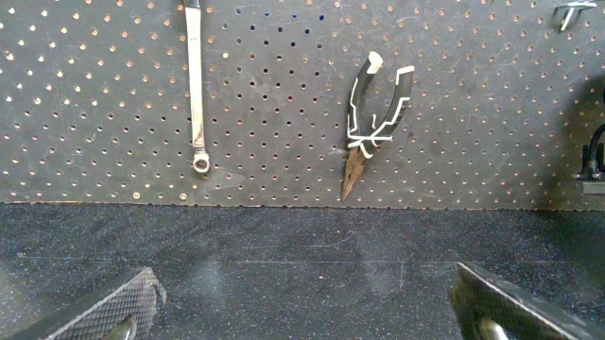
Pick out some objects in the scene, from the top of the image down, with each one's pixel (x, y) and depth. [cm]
- silver wrench: [197, 111]; 31.1 cm
- black needle-nose pliers: [364, 137]; 32.6 cm

